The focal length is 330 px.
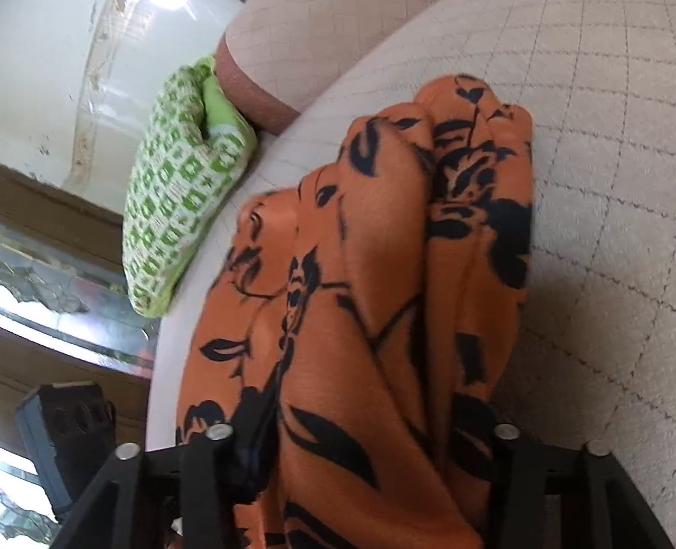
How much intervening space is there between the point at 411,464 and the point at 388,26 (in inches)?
18.98

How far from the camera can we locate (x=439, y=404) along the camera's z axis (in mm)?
76

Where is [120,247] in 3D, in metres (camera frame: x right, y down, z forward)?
(-0.831, -0.106, 1.037)

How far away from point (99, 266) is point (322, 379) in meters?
1.251

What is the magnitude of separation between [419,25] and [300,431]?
388mm

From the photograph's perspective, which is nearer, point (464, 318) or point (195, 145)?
point (464, 318)

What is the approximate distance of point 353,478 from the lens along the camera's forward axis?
6.1 centimetres

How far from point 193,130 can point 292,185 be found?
0.272 meters

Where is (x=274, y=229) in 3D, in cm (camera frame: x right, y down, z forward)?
(-4.1, -2.9, 20.7)

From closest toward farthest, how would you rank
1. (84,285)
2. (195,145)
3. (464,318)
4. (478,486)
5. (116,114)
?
(478,486) < (464,318) < (195,145) < (116,114) < (84,285)

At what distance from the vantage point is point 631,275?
0.271ft

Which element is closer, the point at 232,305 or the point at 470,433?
the point at 470,433

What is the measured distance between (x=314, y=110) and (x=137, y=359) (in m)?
1.023

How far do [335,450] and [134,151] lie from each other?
3.965 ft

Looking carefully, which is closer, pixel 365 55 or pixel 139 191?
pixel 365 55

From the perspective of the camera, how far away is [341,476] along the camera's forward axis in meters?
0.062

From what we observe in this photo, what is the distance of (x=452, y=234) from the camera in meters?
0.093

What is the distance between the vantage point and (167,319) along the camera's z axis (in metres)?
0.706

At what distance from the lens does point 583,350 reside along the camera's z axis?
0.091 meters

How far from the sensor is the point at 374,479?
2.42 inches

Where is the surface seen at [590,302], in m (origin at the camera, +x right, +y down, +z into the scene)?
(0.094, 0.010, 0.094)

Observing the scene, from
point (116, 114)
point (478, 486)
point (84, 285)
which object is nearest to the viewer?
point (478, 486)

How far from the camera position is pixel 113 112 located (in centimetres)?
76.3
